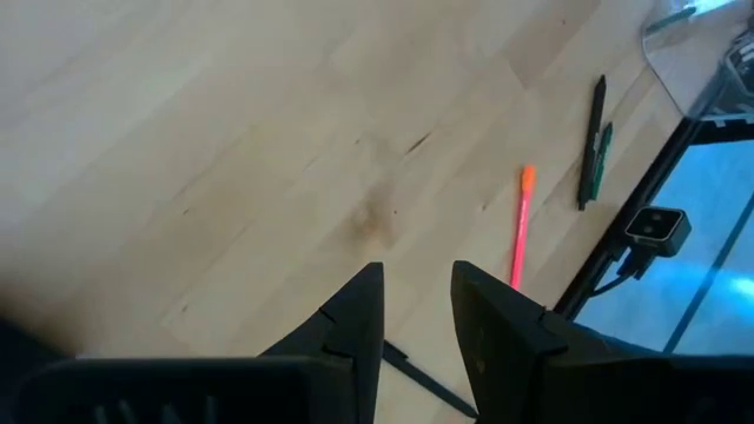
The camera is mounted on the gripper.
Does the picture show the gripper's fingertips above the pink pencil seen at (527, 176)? no
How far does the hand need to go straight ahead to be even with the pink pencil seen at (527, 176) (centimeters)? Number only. 26
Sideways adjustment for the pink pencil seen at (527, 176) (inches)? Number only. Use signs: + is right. +5
